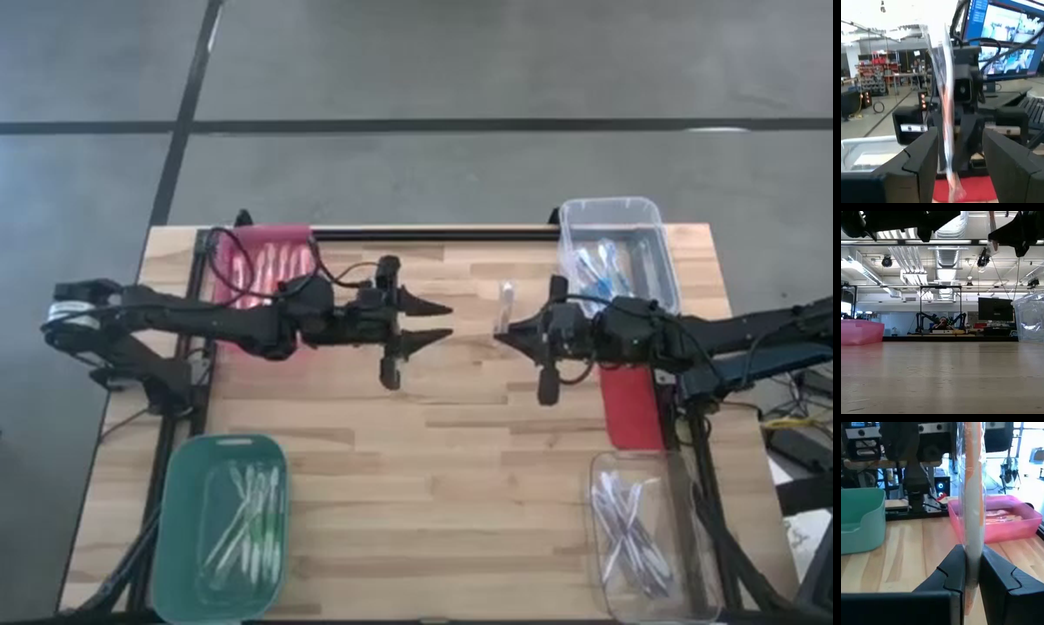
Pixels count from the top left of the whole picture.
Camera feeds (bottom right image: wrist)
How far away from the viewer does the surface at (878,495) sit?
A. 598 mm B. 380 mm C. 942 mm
A. 598 mm
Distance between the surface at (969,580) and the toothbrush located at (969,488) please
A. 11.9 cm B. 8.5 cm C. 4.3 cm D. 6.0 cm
C. 4.3 cm
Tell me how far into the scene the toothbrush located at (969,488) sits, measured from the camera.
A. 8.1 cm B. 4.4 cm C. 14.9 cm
A. 8.1 cm
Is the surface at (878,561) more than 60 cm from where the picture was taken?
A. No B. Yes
A. No
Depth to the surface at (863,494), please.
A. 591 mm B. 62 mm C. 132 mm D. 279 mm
A. 591 mm
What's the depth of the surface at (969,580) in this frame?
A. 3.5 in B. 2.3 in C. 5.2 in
A. 3.5 in
